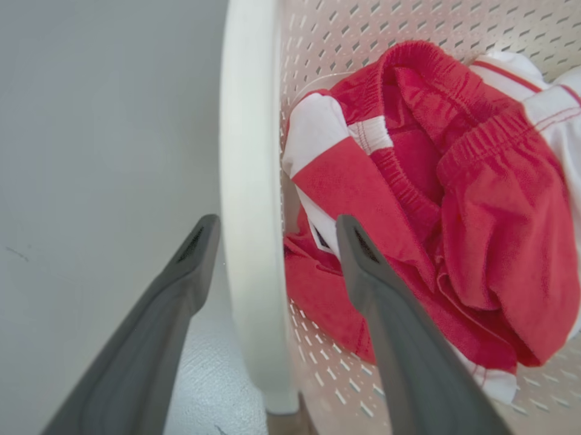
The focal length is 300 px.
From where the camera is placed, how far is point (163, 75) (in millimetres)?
184

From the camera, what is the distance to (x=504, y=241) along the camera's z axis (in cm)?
12.1

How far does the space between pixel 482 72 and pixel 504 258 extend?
4.95 inches

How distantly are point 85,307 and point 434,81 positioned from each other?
9.47 inches

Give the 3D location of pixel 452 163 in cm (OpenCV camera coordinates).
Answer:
(7.1, -2.4, 13.3)

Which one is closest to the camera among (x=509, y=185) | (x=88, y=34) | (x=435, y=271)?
(x=509, y=185)

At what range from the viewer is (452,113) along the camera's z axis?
0.461 feet

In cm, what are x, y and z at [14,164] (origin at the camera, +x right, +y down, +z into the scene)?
(-17.6, -3.4, 16.8)

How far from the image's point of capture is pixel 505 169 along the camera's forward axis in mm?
118

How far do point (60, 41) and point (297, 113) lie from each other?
0.542 feet

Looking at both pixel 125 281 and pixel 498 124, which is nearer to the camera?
pixel 498 124

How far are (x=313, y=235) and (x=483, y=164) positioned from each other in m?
0.08

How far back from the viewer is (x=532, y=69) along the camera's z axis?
0.18 meters

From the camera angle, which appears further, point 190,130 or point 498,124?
point 190,130

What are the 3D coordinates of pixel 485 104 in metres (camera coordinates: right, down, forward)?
(0.085, -0.050, 0.132)

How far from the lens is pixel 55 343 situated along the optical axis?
0.18 m

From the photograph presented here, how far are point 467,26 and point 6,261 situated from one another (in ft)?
1.02

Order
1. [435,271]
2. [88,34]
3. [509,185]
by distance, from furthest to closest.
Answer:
1. [88,34]
2. [435,271]
3. [509,185]

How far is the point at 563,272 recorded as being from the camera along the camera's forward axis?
0.385 ft

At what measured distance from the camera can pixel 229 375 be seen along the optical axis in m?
0.20

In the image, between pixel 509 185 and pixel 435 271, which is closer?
pixel 509 185

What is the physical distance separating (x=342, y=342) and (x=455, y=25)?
18.1 centimetres

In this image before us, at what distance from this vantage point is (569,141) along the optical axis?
4.40 inches
